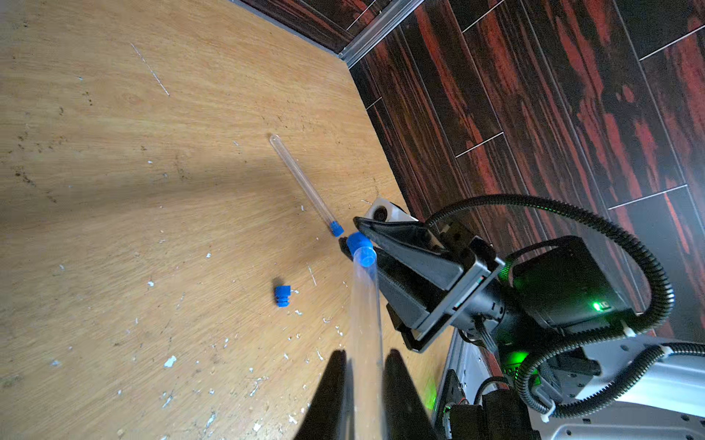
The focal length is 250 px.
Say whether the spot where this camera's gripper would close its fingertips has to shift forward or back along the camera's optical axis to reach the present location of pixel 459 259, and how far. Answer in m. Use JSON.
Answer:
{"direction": "forward", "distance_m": 0.086}

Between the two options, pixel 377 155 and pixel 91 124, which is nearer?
pixel 91 124

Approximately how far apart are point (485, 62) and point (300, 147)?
0.456m

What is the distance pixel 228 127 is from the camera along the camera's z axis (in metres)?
0.291

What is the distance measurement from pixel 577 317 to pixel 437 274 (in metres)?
0.101

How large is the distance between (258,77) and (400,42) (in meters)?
0.411

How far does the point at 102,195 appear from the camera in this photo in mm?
184

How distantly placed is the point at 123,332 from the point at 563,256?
12.19 inches

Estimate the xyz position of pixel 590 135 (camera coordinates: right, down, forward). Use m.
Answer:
(0.456, -0.163, 0.493)

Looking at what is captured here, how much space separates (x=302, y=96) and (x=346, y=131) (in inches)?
4.36

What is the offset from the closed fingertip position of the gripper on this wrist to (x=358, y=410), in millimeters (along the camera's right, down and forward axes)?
(-1, 2, -21)

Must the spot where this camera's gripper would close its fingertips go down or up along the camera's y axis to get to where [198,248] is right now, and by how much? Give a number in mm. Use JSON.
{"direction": "up", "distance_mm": 28}

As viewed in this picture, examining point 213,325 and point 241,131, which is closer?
point 213,325

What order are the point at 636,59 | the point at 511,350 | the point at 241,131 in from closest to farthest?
the point at 511,350 → the point at 241,131 → the point at 636,59

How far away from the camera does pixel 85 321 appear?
15.8 centimetres

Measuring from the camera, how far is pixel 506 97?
1.768ft

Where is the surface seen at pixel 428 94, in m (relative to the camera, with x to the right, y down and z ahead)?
(0.165, -0.293, 0.606)

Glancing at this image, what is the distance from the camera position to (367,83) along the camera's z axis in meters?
0.668

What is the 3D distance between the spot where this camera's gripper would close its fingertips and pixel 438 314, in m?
0.098

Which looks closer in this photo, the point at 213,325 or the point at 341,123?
the point at 213,325

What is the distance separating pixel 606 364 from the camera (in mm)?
200

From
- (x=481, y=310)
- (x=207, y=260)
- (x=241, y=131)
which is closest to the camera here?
(x=481, y=310)

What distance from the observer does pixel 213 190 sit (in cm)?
25.2

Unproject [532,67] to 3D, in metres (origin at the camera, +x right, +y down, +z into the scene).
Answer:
(0.352, -0.300, 0.509)

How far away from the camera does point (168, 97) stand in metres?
0.246

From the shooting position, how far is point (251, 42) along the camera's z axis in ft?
1.226

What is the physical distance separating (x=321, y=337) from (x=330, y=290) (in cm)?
5.8
